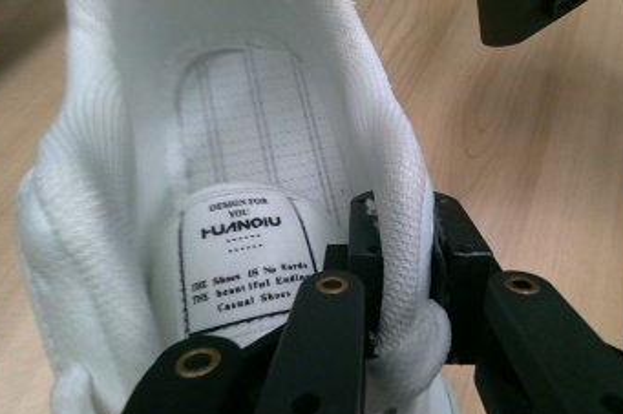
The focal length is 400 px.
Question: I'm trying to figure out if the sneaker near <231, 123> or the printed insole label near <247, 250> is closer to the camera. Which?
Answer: The printed insole label is closest.

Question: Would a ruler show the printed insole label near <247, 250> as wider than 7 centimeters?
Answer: No.

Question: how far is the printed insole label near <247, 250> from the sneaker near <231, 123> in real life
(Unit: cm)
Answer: roughly 5.8 centimeters

